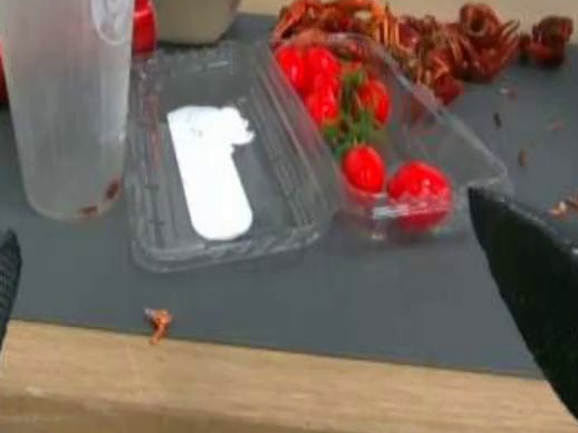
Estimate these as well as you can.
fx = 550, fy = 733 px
The estimated distance from the surface at (142, 16) to the surface at (335, 320) is 9.7 inches.
The camera is separated from the surface at (48, 121) by 10.3 inches.
When the surface at (142, 16) and the surface at (335, 320) are compared by distance to the camera, the closer is the surface at (335, 320).
